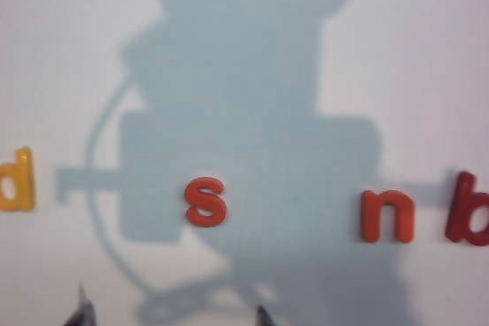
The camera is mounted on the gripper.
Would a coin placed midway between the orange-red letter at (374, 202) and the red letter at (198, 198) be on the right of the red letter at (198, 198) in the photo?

yes

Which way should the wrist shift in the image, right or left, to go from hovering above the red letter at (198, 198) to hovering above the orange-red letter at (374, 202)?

right

